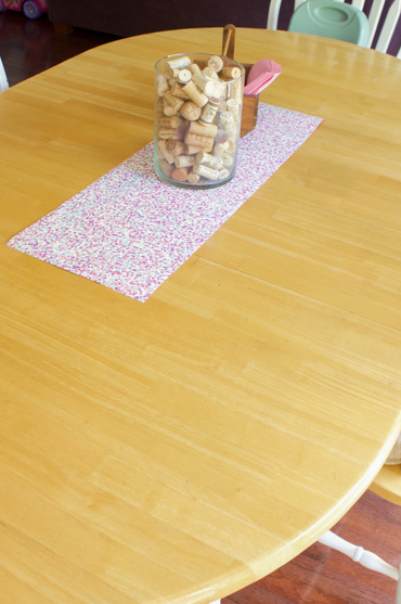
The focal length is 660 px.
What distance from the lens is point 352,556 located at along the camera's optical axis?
128 cm

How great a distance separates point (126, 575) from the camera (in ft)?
1.95

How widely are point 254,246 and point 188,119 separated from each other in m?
0.24

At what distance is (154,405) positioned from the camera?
749mm

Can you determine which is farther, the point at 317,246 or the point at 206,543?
the point at 317,246

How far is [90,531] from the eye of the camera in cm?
62

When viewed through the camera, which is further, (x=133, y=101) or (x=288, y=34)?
(x=288, y=34)

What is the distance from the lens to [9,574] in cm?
59

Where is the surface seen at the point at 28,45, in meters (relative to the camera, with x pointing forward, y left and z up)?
(3.76, 1.01, 1.51)

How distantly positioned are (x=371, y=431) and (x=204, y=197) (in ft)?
1.75

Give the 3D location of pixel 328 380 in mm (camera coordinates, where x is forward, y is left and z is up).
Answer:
(802, -155, -94)

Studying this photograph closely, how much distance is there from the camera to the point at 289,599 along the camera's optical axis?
1336 mm

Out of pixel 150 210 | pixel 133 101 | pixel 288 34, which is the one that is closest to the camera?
pixel 150 210

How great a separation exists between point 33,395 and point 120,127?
0.72 metres

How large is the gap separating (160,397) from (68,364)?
4.8 inches

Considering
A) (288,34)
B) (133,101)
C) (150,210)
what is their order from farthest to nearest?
(288,34), (133,101), (150,210)

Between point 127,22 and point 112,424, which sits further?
point 127,22

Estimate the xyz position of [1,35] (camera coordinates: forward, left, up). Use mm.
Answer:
(3891, 1214, 1628)

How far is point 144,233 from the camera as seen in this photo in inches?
40.4

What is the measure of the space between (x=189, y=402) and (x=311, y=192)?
1.81 feet

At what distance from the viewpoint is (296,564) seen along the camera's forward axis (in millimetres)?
1397

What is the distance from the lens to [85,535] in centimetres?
62

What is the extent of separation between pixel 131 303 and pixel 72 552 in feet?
1.19
